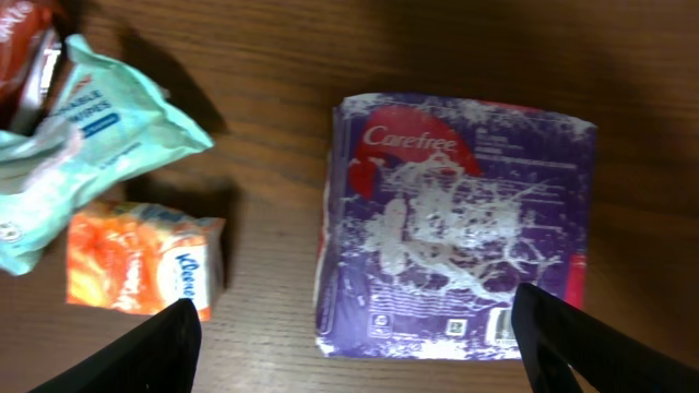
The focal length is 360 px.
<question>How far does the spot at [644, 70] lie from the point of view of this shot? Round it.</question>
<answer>about 22 centimetres</answer>
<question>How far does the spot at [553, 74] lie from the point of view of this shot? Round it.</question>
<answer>about 22 centimetres</answer>
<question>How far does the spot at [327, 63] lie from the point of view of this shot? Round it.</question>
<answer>about 21 centimetres</answer>
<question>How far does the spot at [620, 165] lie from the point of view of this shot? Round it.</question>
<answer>about 22 centimetres</answer>
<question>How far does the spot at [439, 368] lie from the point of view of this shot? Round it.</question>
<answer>about 21 centimetres</answer>
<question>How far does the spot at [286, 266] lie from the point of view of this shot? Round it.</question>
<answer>about 21 centimetres</answer>
